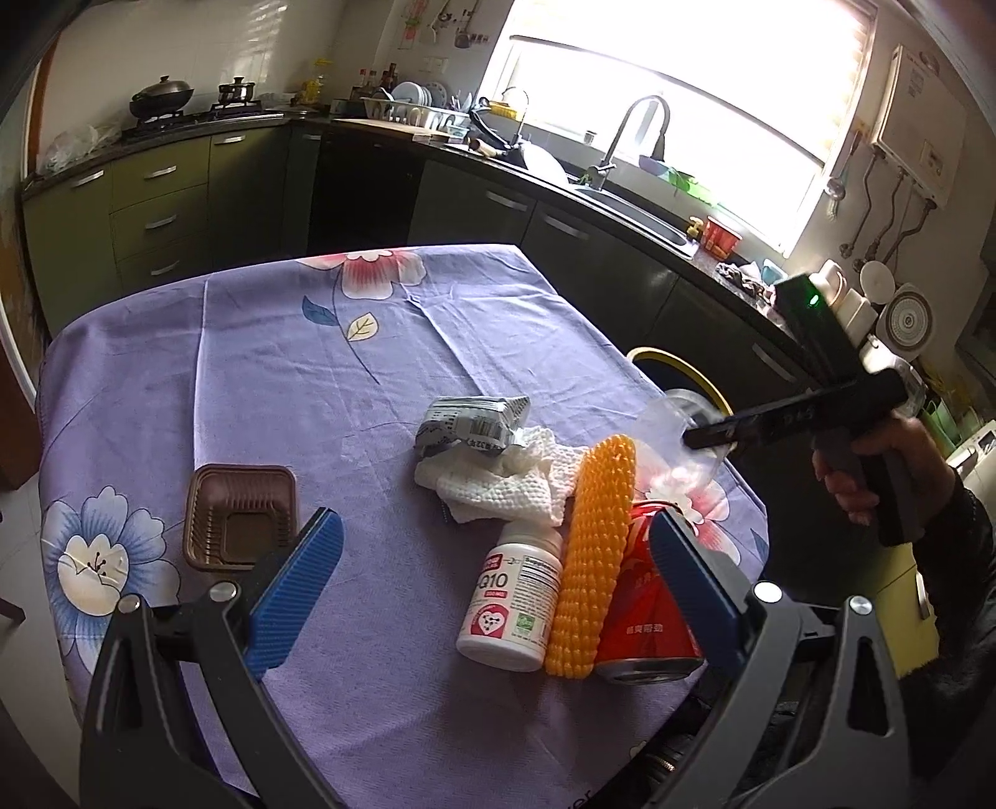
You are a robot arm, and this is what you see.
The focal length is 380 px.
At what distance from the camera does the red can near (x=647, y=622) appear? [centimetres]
about 16.5 centimetres
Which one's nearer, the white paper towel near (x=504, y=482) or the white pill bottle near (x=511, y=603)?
the white pill bottle
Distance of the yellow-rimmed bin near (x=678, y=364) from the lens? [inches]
about 25.1 inches
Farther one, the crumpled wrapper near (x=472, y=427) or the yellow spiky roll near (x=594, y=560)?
the crumpled wrapper
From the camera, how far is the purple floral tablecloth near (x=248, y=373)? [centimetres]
about 27.3 centimetres
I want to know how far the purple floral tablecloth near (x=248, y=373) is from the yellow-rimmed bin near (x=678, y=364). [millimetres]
about 653 millimetres
